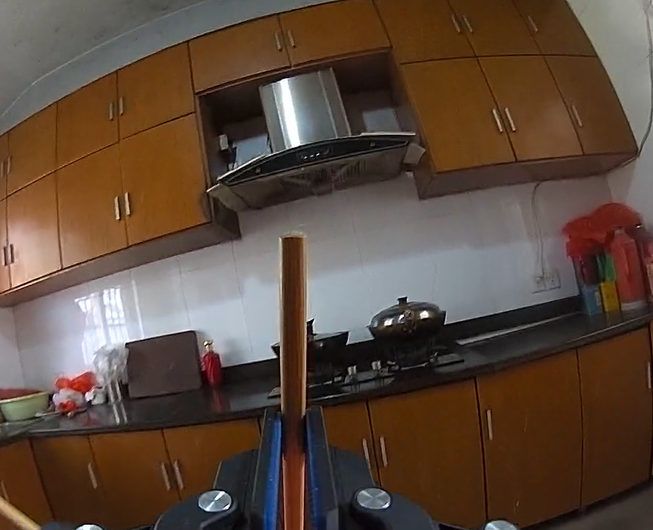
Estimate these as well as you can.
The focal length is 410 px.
is the spot at 372,366 further away than 10 feet from cam
(yes/no) No
depth from camera for the spot at 556,202
[feet] Tell me briefly. From the viewpoint of this photo, the spot at 556,202 is 6 feet away.
i need the depth for the spot at 347,220
[feet] Tell me briefly. The camera sees the spot at 347,220 at a depth of 6 feet.
Is the spot at 336,207 less than 10 feet from the camera? (yes/no) Yes
